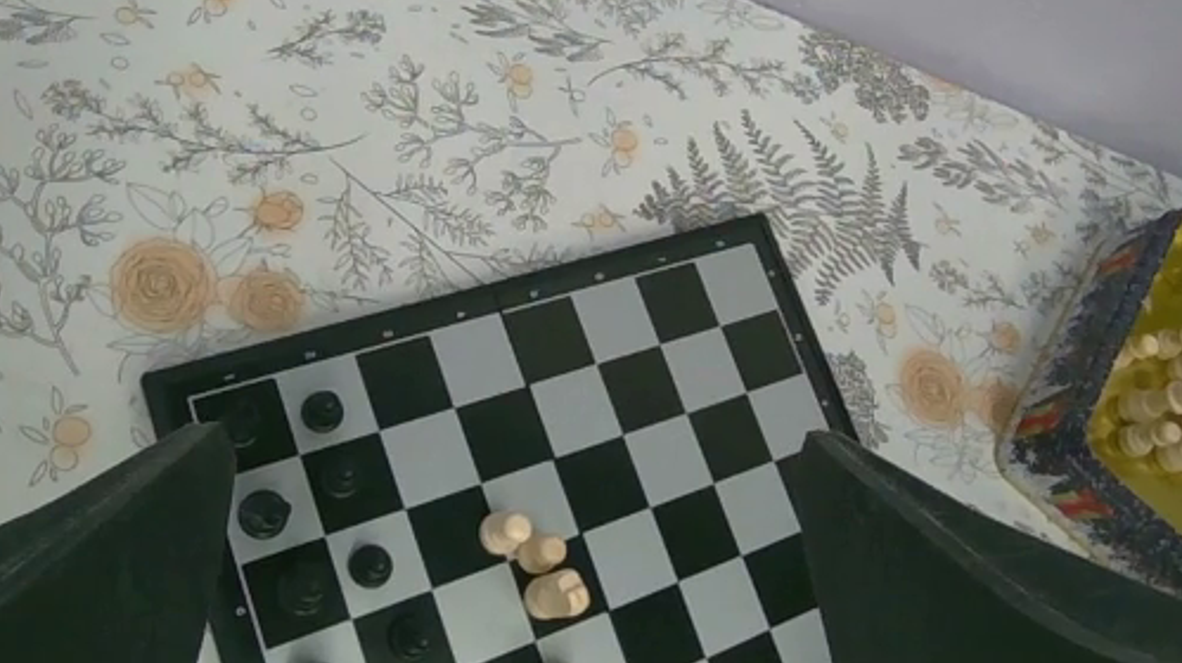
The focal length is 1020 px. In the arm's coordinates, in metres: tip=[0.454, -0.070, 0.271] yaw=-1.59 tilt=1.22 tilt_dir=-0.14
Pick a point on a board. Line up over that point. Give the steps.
Board: at (593, 394)
Spot straight below the gripper: (322, 578)
Offset right in the picture ≈ 0.108 m
Offset up in the picture ≈ 0.079 m
Picture right, in the arm's axes = (cos(yaw), sin(yaw)) = (cos(-1.59), sin(-1.59)) = (-0.019, -1.000)
Picture up, in the arm's axes = (-sin(yaw), cos(yaw)) = (1.000, -0.019)
Move = offset right × picture right + offset up × picture up = 0.108 × (-0.019, -1.000) + 0.079 × (1.000, -0.019) = (0.077, -0.110) m
Goal = tip + move = (0.454, -0.070) + (0.077, -0.110) = (0.531, -0.180) m
Distance to move = √(0.077² + (-0.110)²) = 0.134 m
Lined up before the move (within 0.02 m)? 0.134 ≥ 0.02, so no
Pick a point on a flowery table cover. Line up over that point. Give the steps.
Flowery table cover: at (58, 84)
Spot straight below the gripper: (322, 578)
Offset right in the picture ≈ -0.117 m
Offset up in the picture ≈ 0.194 m
Picture right, in the arm's axes = (cos(yaw), sin(yaw)) = (cos(-1.59), sin(-1.59)) = (-0.019, -1.000)
Picture up, in the arm's axes = (-sin(yaw), cos(yaw)) = (1.000, -0.019)
Move = offset right × picture right + offset up × picture up = -0.117 × (-0.019, -1.000) + 0.194 × (1.000, -0.019) = (0.196, 0.113) m
Goal = tip + move = (0.454, -0.070) + (0.196, 0.113) = (0.650, 0.043) m
Distance to move = √(0.196² + 0.113²) = 0.226 m
Lined up before the move (within 0.02 m)? 0.226 ≥ 0.02, so no
